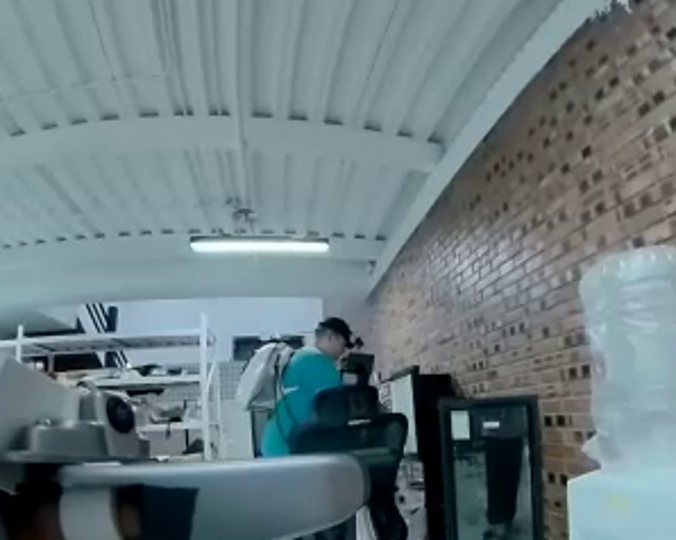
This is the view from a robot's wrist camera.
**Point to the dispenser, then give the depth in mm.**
(658, 525), 274 mm

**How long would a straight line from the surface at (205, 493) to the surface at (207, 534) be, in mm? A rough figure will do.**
14

